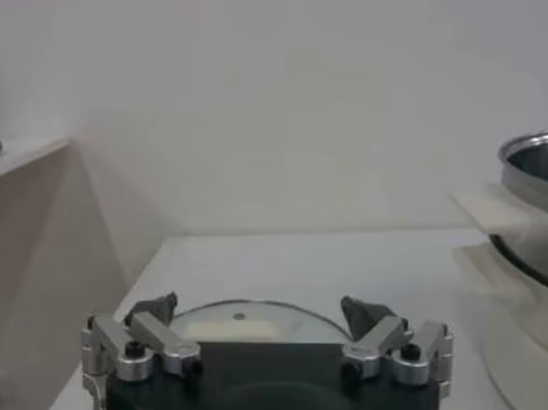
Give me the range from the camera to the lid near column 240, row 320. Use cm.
52.8 centimetres
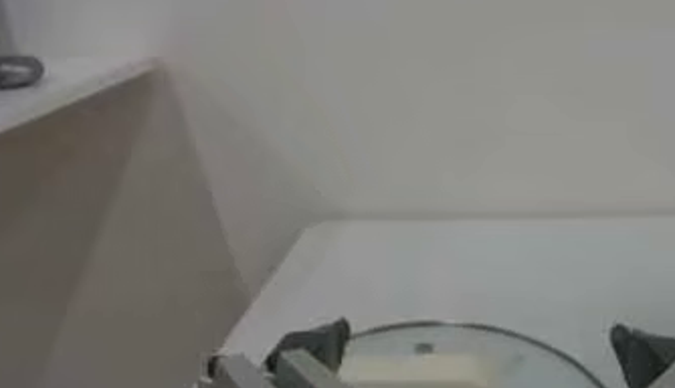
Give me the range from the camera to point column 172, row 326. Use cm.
96.3 centimetres
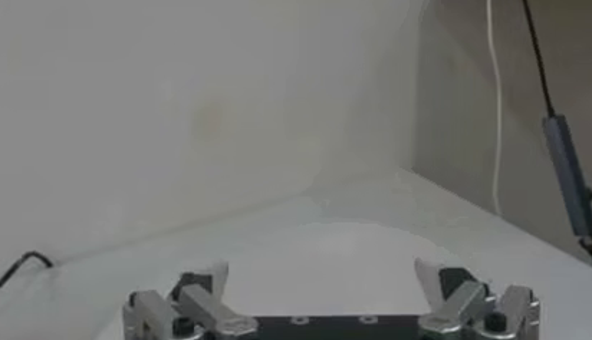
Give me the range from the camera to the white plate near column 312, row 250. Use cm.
51.3 centimetres
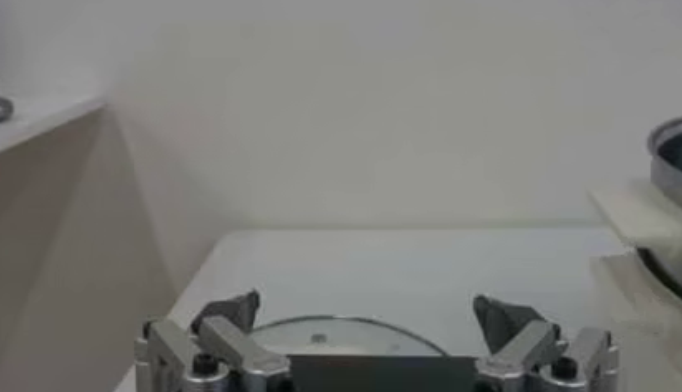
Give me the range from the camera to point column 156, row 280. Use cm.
88.4 centimetres
